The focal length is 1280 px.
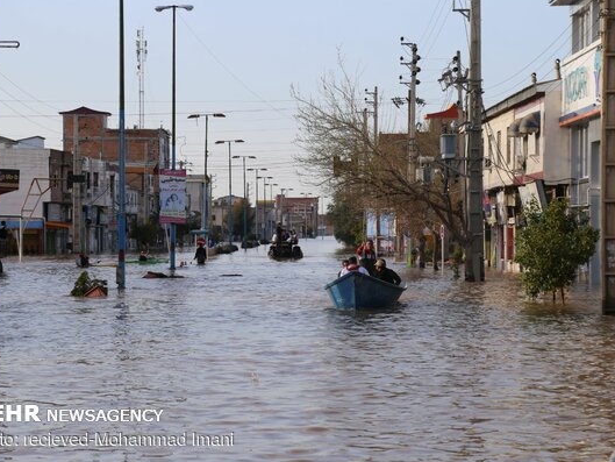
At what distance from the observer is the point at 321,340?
73.7 feet

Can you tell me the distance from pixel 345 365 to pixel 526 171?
38.3m

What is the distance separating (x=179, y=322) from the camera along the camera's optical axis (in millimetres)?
27187

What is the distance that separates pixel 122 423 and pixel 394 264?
63.7 meters

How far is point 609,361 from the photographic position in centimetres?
1882

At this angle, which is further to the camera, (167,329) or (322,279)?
(322,279)

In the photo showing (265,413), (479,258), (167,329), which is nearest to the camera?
(265,413)

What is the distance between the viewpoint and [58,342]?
22138 mm

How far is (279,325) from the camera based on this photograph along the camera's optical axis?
87.0 ft

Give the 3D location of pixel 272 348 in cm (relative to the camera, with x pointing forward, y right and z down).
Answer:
(2094, -57, 192)

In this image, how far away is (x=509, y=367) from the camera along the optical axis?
1776 centimetres

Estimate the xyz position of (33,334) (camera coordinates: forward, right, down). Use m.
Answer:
(24.07, -5.16, 1.95)

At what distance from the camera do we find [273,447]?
1106 cm

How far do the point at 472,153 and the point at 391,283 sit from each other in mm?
15941

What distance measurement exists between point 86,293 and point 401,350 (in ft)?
61.7

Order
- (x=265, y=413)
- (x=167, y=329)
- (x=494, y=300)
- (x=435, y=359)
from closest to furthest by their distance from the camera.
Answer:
(x=265, y=413) → (x=435, y=359) → (x=167, y=329) → (x=494, y=300)

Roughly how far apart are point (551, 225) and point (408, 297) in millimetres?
6232

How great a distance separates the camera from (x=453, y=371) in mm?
17272

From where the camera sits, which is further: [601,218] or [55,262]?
[55,262]

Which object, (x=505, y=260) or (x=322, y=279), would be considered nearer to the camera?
(x=322, y=279)

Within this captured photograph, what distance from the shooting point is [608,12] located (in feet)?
87.2

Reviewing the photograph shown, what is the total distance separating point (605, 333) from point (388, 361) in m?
6.79

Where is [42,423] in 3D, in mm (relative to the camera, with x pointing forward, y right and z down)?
(12430, -2574, 1863)
